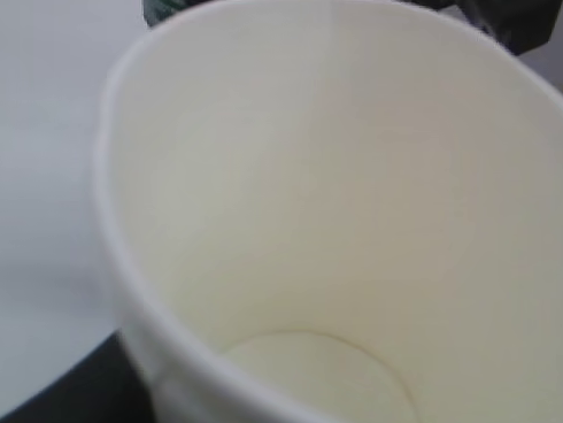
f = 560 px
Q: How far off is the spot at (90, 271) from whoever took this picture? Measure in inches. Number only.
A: 9.4
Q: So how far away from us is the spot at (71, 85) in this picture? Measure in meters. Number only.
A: 0.339
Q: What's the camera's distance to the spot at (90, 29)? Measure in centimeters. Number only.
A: 39.4
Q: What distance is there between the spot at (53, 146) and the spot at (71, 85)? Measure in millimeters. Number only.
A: 61
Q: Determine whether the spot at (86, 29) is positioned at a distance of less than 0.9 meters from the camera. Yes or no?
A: Yes
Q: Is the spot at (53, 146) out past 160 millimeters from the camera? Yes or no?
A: Yes
